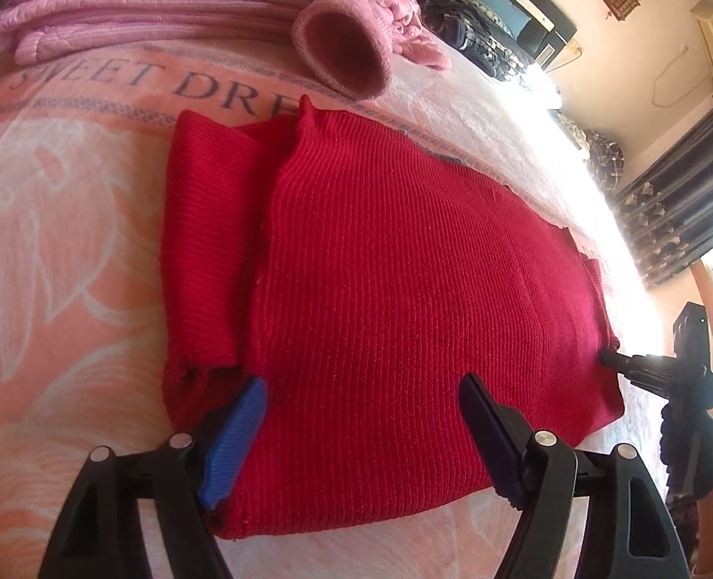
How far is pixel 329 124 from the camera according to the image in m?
0.21

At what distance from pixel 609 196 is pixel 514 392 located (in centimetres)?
263.7

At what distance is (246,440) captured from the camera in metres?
0.09

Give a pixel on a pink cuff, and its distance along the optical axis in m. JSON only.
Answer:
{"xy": [343, 51], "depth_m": 0.237}

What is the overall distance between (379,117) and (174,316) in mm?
260

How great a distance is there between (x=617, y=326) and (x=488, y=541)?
0.43 m

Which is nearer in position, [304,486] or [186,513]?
[186,513]

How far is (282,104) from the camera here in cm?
21.5

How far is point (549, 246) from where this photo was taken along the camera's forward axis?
294 millimetres

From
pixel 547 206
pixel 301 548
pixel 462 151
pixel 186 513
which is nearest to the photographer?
pixel 186 513

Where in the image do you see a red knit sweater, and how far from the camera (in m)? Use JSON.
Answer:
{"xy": [389, 278], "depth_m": 0.163}

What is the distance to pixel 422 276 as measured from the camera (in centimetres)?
17.5

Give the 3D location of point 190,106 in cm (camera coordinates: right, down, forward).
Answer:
(-12.0, -13.1, 17.1)

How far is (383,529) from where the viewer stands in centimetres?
11.4

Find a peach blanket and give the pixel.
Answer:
[60, 253]

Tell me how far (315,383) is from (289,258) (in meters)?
0.06

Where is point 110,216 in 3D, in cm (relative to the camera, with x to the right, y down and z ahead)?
(-12.5, -3.7, 11.8)

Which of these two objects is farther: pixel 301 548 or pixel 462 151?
pixel 462 151

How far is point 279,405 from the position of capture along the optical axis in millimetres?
117

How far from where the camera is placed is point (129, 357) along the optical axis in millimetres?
101
